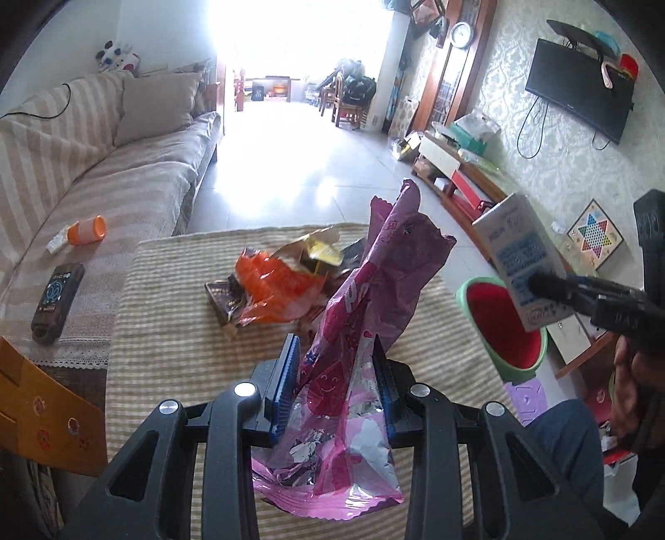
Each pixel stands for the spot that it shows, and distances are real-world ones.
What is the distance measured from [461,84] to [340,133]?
1378 millimetres

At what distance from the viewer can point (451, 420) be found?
0.193 feet

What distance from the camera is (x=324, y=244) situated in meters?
0.364

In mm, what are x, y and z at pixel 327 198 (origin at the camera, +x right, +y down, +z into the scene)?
(-30, -469, 1419)

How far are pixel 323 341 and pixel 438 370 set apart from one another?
0.880 ft

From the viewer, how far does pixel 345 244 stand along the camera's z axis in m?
0.450

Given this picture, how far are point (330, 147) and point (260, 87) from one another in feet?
8.781

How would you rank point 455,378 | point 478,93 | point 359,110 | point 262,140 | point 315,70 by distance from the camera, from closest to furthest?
point 455,378, point 478,93, point 262,140, point 359,110, point 315,70

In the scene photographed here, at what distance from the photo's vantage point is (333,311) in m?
0.107

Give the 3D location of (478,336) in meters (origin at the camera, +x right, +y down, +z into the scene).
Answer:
(0.236, 0.092, 0.359)

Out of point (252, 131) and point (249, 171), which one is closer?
point (249, 171)

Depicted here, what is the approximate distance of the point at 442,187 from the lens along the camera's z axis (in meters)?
1.599

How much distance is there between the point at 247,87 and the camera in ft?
10.410

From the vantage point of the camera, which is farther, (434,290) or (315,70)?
(315,70)

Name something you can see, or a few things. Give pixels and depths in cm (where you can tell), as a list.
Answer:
- striped sofa (104,187)
- carton (520,257): 17.0 cm
- orange-capped bottle (85,230)
- remote (58,299)
- orange wrapper (279,290): 26.6 cm
- striped table (166,353): 25.6 cm

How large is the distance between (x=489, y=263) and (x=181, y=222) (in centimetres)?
151.5

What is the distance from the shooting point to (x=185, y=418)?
62 mm

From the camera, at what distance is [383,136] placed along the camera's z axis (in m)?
2.651
